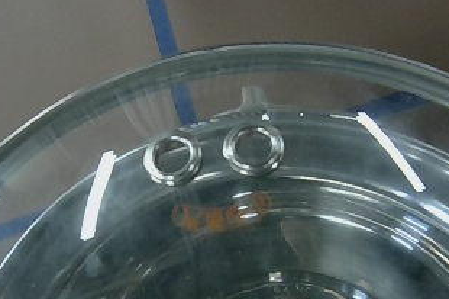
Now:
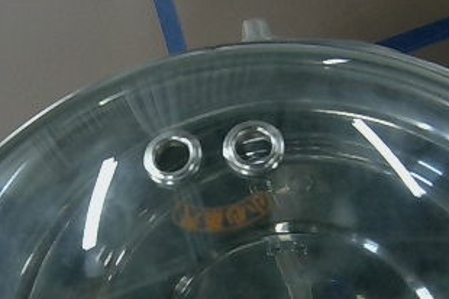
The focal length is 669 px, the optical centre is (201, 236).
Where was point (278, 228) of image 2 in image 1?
[275, 277]
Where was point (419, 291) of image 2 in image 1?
out of view
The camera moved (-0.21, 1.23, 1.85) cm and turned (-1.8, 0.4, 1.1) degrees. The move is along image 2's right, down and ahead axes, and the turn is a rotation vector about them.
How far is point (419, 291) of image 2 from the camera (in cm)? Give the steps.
Match in image 1: out of view, so can't triangulate
Depth by eye ≈ 27.0 cm
